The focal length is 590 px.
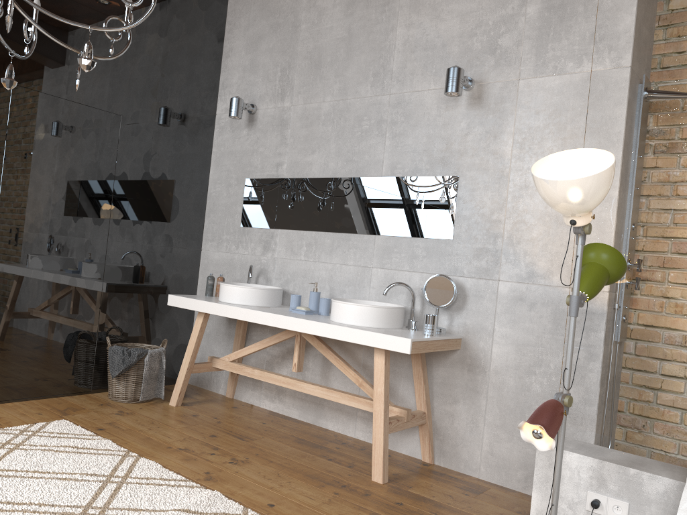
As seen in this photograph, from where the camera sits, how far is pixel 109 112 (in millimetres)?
4190

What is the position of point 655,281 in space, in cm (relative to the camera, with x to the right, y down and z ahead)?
(118, 9, 226)

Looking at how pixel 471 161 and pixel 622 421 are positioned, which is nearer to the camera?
pixel 622 421

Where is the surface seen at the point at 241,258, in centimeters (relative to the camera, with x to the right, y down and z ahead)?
(-79, 1, 460)

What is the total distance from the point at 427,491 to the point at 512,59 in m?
2.39

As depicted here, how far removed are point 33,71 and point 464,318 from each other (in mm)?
3090

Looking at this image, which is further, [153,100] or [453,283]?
[153,100]

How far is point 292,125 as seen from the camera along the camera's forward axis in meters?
4.37

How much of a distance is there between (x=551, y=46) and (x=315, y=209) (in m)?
1.82

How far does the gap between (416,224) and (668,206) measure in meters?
1.60

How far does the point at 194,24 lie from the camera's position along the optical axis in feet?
15.4

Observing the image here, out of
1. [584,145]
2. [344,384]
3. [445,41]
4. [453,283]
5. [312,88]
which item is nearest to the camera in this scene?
[584,145]

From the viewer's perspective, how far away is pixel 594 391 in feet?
7.76

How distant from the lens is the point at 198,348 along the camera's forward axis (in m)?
4.15

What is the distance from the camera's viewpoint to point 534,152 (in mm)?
3241

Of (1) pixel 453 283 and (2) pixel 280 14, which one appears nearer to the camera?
(1) pixel 453 283

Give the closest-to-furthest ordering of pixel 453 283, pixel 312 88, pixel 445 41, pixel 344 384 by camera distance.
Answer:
pixel 453 283 → pixel 445 41 → pixel 344 384 → pixel 312 88

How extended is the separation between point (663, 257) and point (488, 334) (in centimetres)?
122

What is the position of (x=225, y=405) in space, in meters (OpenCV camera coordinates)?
(-0.85, 1.07, 4.31)

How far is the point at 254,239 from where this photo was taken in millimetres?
4530

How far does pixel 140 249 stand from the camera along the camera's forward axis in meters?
4.47

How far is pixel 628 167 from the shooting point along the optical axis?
2350 millimetres

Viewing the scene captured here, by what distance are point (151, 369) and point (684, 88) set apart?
350cm
